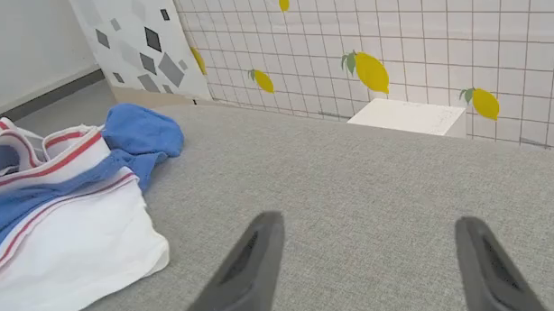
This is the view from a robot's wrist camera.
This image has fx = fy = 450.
[request] Which has the larger depth value, the spot at pixel [376, 77] or the spot at pixel [421, 272]?
[reply] the spot at pixel [376, 77]
[request] what is distance of the spot at pixel [332, 80] to the camera
Round it.
[reply] That's 107 cm.
[request] Using depth, how far is the spot at pixel [376, 77] from the spot at pixel [460, 153]? Round it.
[reply] Estimated: 66 cm.
[request] Tell me the distance between the camera and the spot at pixel [460, 153]. Round it.
[reply] It's roughly 35 cm from the lens.
[request] In this picture, how far from the camera is the spot at pixel [148, 211]? Round it.
[reply] It's roughly 38 cm from the lens.
[request] The spot at pixel [257, 26] nearer to the lens than the spot at pixel [196, 52]?
[reply] yes
